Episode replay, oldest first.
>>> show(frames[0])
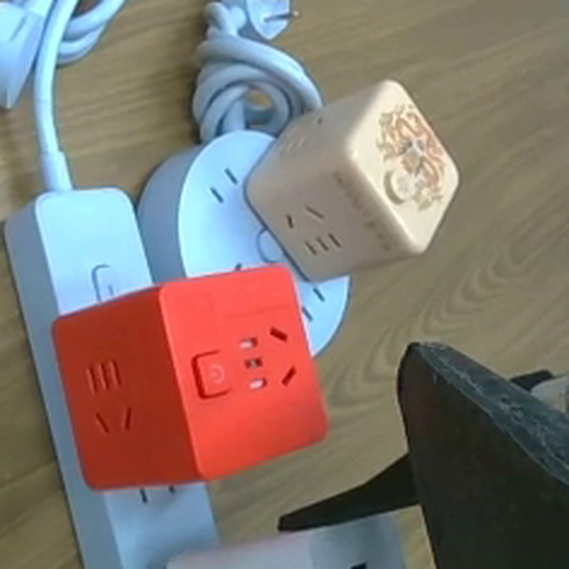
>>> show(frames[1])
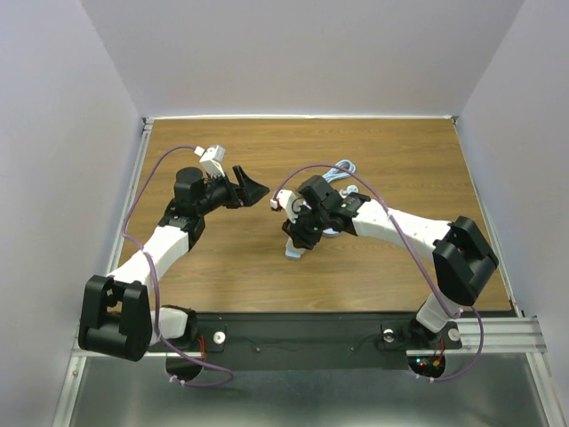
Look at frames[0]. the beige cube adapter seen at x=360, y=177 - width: 7.7cm
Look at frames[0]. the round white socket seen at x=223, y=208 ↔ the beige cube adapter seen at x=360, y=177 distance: 5.9cm
